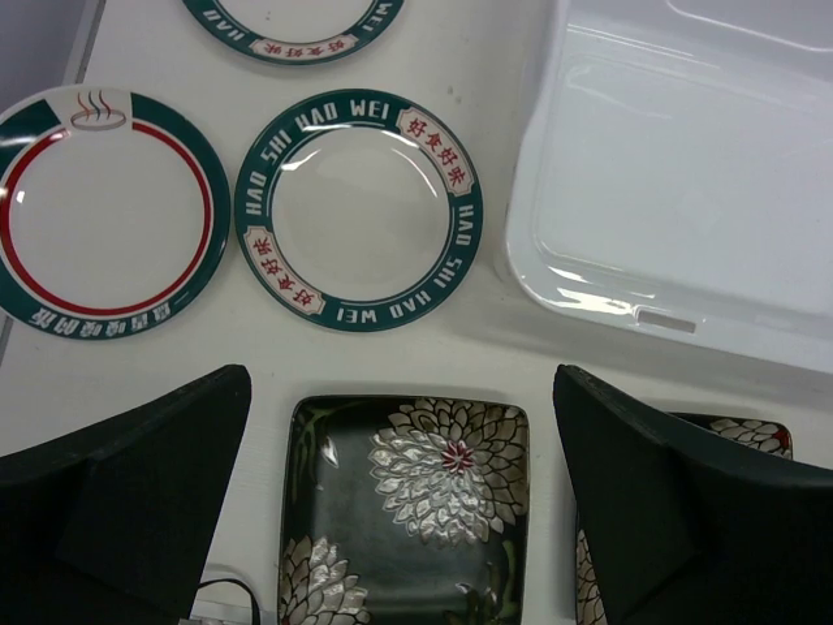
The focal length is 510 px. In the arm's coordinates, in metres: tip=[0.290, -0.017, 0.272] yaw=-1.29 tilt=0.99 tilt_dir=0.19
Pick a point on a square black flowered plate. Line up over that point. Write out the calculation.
Square black flowered plate: at (404, 533)
Spot straight below the gripper: (371, 371)
Offset right in the picture ≈ 0.026 m
Offset up in the picture ≈ -0.128 m
Picture right, in the arm's axes = (cos(yaw), sin(yaw)) = (cos(-1.29), sin(-1.29)) = (0.277, -0.961)
Picture up, in the arm's axes = (-sin(yaw), cos(yaw)) = (0.961, 0.277)
Move = offset right × picture right + offset up × picture up = 0.026 × (0.277, -0.961) + (-0.128) × (0.961, 0.277) = (-0.116, -0.060) m
Goal = tip + move = (0.290, -0.017) + (-0.116, -0.060) = (0.174, -0.077) m
Distance to move = √((-0.116)² + (-0.060)²) = 0.131 m
Lined up to begin with (within 0.02 m)? 0.131 ≥ 0.02, so no
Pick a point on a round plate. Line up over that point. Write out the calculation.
Round plate: at (359, 201)
Spot straight below the gripper: (371, 371)
Offset right in the picture ≈ -0.011 m
Offset up in the picture ≈ 0.140 m
Picture right, in the arm's axes = (cos(yaw), sin(yaw)) = (cos(-1.29), sin(-1.29)) = (0.277, -0.961)
Picture up, in the arm's axes = (-sin(yaw), cos(yaw)) = (0.961, 0.277)
Move = offset right × picture right + offset up × picture up = -0.011 × (0.277, -0.961) + 0.140 × (0.961, 0.277) = (0.131, 0.049) m
Goal = tip + move = (0.290, -0.017) + (0.131, 0.049) = (0.421, 0.032) m
Distance to move = √(0.131² + 0.049²) = 0.140 m
Lined up to begin with (within 0.02 m)? 0.140 ≥ 0.02, so no
